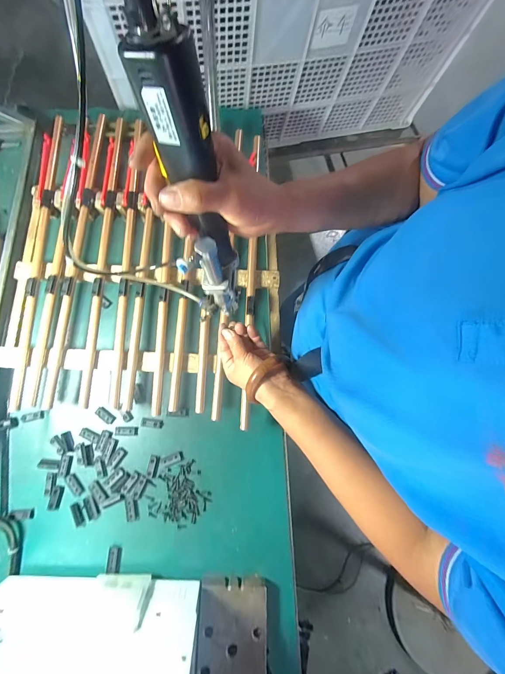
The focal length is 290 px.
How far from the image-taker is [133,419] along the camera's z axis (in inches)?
21.30

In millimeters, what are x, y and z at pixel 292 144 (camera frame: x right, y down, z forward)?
(143, -734, 1013)

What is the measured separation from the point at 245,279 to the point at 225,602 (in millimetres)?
524

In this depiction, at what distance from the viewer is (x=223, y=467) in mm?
554

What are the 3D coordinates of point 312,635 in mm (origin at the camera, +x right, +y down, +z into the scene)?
(211, 1109, 1286)

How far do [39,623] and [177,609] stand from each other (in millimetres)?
172

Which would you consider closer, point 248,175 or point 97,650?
point 248,175

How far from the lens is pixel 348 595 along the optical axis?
1354 mm

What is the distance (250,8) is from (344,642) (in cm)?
207.3

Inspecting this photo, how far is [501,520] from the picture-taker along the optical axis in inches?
7.76

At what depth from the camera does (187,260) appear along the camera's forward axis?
246 millimetres

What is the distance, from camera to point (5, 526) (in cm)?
49.4

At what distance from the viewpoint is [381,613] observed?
138.1cm

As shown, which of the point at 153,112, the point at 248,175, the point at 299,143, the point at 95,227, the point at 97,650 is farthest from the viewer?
the point at 299,143

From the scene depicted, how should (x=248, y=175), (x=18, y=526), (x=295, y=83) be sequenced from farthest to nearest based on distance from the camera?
1. (x=295, y=83)
2. (x=18, y=526)
3. (x=248, y=175)

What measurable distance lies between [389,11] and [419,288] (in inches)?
34.18

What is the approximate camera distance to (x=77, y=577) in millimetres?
491

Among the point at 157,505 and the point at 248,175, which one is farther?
the point at 157,505

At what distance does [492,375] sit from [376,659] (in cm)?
170.9

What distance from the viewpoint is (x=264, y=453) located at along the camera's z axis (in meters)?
0.563

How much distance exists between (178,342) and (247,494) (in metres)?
0.297

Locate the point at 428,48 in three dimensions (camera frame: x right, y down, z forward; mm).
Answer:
(502, -839, 769)

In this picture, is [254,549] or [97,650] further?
[254,549]
